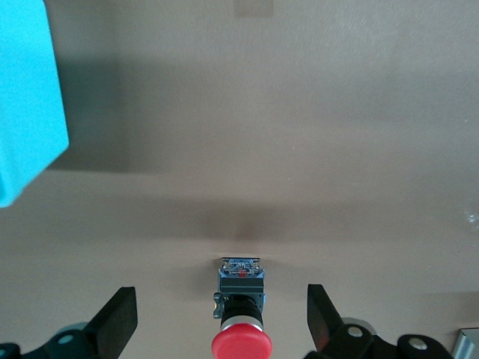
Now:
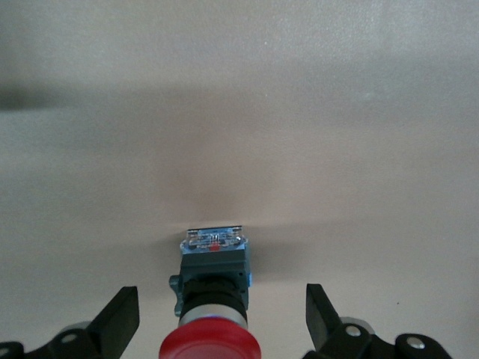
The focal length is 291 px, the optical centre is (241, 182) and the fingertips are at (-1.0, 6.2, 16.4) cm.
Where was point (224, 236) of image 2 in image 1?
[248, 266]
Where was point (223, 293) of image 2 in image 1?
[249, 308]
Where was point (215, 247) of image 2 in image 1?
[243, 274]
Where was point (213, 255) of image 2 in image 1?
[241, 280]
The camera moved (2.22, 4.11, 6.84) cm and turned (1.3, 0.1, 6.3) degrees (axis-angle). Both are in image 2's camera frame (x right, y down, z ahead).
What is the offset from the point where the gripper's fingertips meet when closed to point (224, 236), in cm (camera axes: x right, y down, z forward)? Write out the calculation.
Match in image 1: (248, 266)
Lens distortion: small
Without the rotation = (248, 266) rotated by (-1.3, -0.1, -6.3) degrees = (257, 272)
Shift in y = 272 - 236 = 36 px
Pixels from centre = 272 - 182 = 90 px
Depth = (focal length * move down - pixels from centre * move ahead) / shift = (291 * 4.11 - 90 * 6.84) / 36 = (1196.01 - 615.6) / 36 = 580.41 / 36 = 16.1 cm
Right of the camera = (x - centre x) * depth / focal length = (224 - 241) * 16.1 / 291 = -0.9 cm
Down from the camera = (y - centre y) * depth / focal length = (236 - 182) * 16.1 / 291 = 3.0 cm
Offset = (right, down, depth) - fingertips = (-0.9, 3.0, 16.1) - (-1.0, 6.2, 16.4) = (0.1, -3.2, -0.3) cm
Is that point where the fingertips would close? no
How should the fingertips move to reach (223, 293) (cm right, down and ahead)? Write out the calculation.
Match in image 1: (249, 308)
Lens distortion: small
Without the rotation = (249, 308) rotated by (-1.3, -0.1, -6.3) degrees = (263, 314)
Shift in x = 263 - 223 = 40 px
Pixels from centre = 263 - 241 = 22 px
Depth = (focal length * move right - pixels from centre * move ahead) / shift = (291 * 2.22 - 22 * 6.84) / 40 = (646.02 - 150.48) / 40 = 495.54 / 40 = 12.4 cm
Right of the camera = (x - centre x) * depth / focal length = (223 - 241) * 12.4 / 291 = -0.8 cm
Down from the camera = (y - centre y) * depth / focal length = (293 - 182) * 12.4 / 291 = 4.7 cm
Offset = (right, down, depth) - fingertips = (-0.8, 4.7, 12.4) - (-1.0, 6.2, 16.4) = (0.2, -1.5, -4.0) cm
Is that point where the fingertips would close? no
